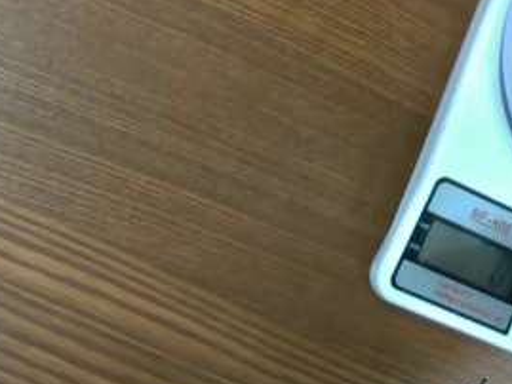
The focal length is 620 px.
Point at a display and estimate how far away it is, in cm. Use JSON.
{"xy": [459, 255], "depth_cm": 28.4}
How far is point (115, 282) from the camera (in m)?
0.276
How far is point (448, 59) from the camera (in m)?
0.302
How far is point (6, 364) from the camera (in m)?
0.269
